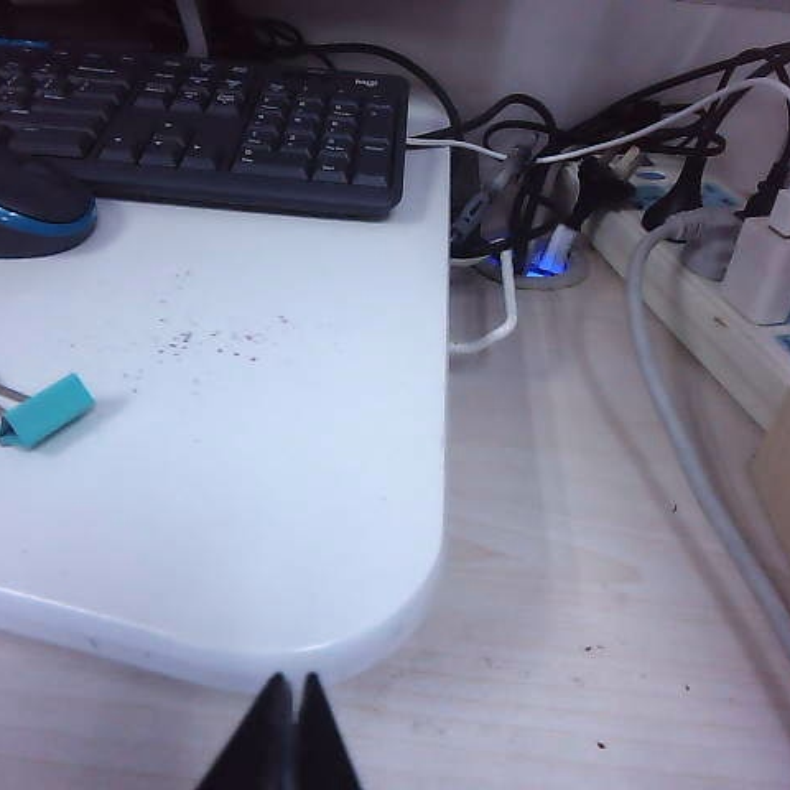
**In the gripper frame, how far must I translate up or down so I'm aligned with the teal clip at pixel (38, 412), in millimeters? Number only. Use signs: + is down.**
39

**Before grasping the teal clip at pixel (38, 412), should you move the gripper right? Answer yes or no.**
No

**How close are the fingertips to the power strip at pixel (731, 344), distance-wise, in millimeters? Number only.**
325

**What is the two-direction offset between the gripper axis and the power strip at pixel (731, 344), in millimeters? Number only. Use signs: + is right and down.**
[176, 86]

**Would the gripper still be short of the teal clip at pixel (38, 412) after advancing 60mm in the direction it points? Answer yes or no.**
Yes

